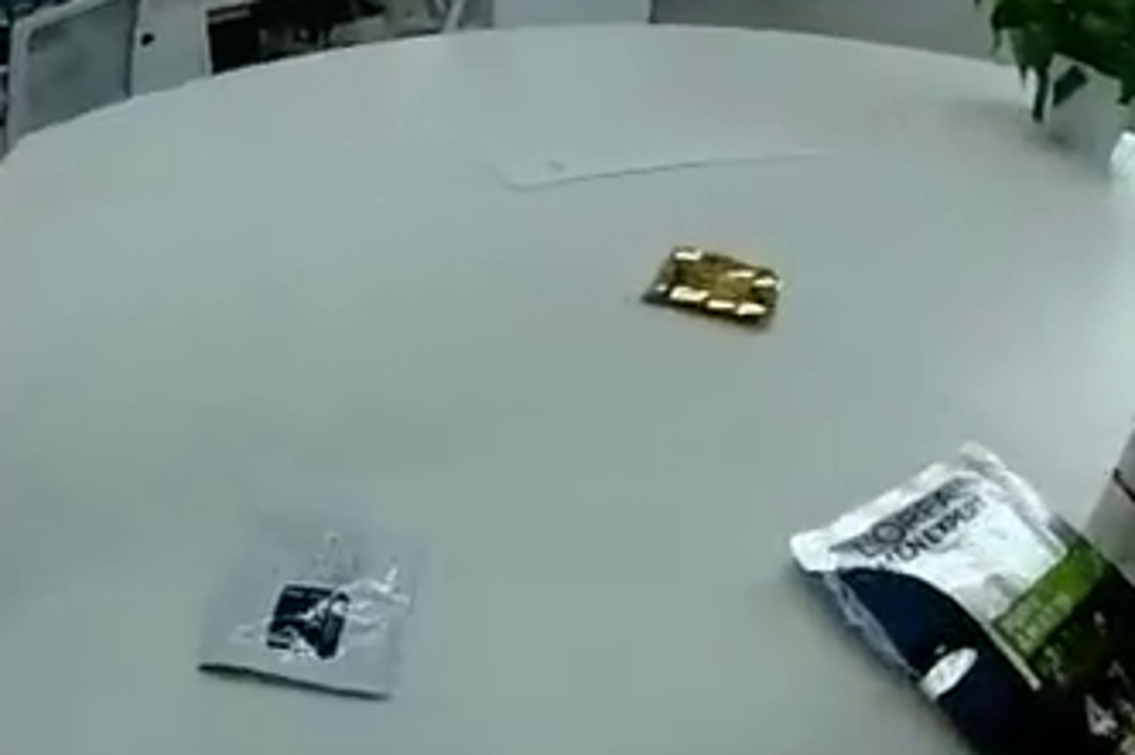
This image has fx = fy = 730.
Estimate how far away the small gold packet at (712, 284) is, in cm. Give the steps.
Real size: about 6.3 cm
Edges: (657, 271), (776, 299)
Size in pixels = sqrt((776 - 657)^2 + (299 - 271)^2) = 122 px
Depth = focal length * real size / size in pixels = 730 * 6.3 / 122 = 37.7 cm
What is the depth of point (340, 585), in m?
0.218
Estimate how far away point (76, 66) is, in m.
1.133
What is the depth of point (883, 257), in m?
0.405
